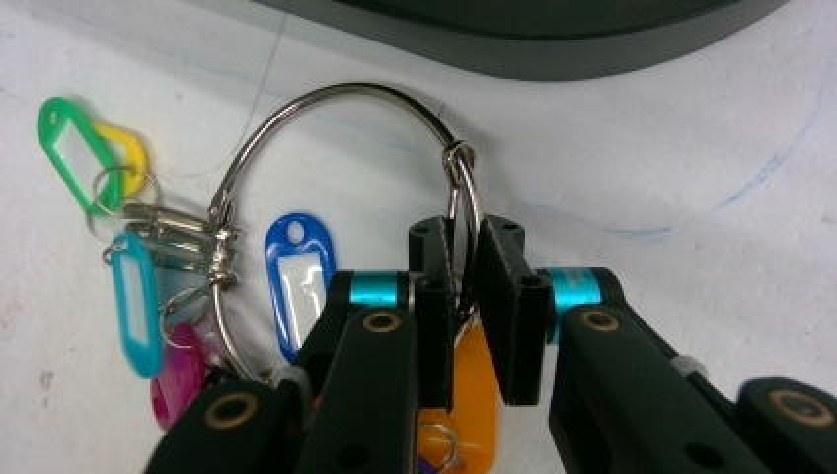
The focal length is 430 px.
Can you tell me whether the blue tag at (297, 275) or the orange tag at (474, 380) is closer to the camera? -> The orange tag, by the look of it.
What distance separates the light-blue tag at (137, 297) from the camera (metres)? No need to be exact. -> It's 0.14 m away.
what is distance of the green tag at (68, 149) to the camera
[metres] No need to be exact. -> Roughly 0.15 m from the viewpoint.
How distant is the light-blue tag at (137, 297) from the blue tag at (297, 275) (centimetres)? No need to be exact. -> ~6 cm
